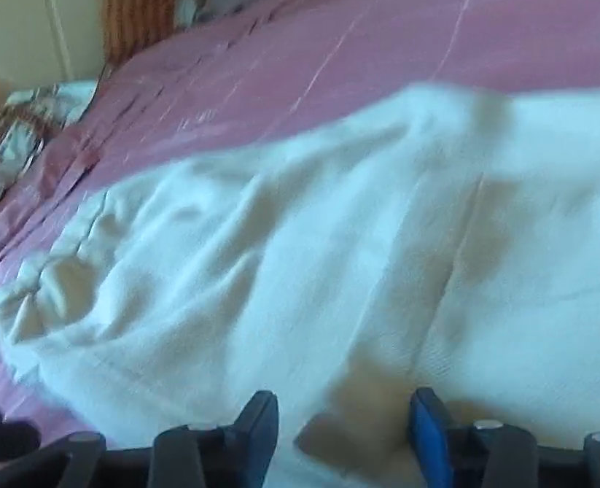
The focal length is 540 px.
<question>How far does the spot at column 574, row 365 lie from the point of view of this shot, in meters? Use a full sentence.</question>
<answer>The camera sees the spot at column 574, row 365 at a depth of 0.138 m.</answer>
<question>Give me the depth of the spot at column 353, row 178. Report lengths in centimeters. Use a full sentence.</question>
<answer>The spot at column 353, row 178 has a depth from the camera of 29.2 cm.</answer>
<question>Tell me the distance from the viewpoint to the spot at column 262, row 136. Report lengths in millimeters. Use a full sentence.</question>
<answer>In this image, the depth of the spot at column 262, row 136 is roughly 512 mm.</answer>
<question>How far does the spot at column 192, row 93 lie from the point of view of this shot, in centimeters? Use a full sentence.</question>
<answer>The distance between the lens and the spot at column 192, row 93 is 77.6 cm.</answer>
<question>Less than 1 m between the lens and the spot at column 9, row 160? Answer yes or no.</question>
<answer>Yes.</answer>
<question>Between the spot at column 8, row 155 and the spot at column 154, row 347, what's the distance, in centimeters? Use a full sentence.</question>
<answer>The distance of the spot at column 8, row 155 from the spot at column 154, row 347 is about 69.9 cm.</answer>
